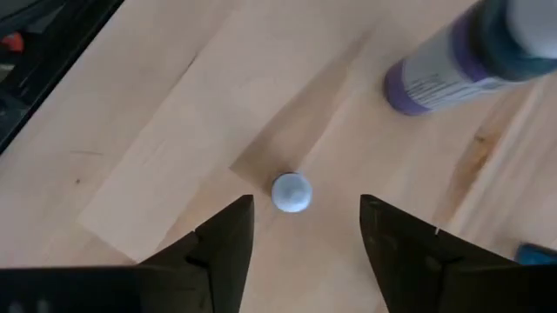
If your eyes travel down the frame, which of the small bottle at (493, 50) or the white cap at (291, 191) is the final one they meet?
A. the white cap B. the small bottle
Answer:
A
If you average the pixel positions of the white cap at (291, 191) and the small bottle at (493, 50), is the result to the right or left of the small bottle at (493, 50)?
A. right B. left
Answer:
B
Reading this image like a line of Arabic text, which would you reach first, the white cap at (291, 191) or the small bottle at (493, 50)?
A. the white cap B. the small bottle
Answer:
B
